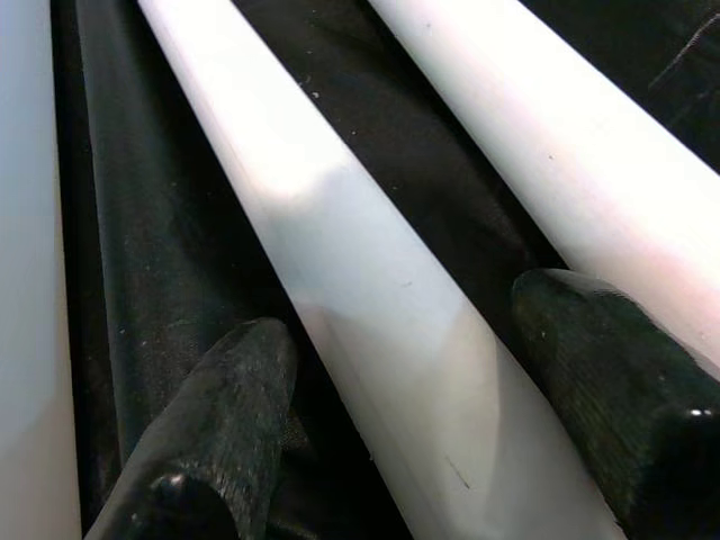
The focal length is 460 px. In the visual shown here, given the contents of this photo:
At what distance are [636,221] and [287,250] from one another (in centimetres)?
7.7

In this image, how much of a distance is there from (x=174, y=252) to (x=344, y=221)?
59 mm

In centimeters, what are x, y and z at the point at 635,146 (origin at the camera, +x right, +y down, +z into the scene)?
(6.1, -2.6, 10.1)

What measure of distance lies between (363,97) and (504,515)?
0.134 m

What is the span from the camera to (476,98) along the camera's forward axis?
126mm

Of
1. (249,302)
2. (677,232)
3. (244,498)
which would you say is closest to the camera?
(244,498)

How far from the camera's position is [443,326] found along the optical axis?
0.093 metres

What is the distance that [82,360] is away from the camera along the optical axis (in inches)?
4.99

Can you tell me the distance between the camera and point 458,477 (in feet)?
0.259

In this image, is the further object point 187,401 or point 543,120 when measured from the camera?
point 543,120

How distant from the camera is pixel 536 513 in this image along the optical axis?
0.074 metres

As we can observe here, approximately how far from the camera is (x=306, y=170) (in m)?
0.117

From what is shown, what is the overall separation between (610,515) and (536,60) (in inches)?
4.13

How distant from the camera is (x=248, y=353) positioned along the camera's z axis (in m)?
0.082

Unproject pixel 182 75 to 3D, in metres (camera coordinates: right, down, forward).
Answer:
(-0.056, -0.060, 0.143)

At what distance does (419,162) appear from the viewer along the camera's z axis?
0.467 ft

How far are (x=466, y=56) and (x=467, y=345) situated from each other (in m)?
0.085

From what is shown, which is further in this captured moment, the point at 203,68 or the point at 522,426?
the point at 203,68

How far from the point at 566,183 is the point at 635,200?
1.5cm

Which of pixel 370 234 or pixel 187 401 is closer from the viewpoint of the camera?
pixel 187 401

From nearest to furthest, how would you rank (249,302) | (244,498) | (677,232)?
(244,498) < (677,232) < (249,302)

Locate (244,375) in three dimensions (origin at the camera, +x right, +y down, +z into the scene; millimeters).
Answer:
(-19, 18, 74)

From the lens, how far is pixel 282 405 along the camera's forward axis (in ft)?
0.270
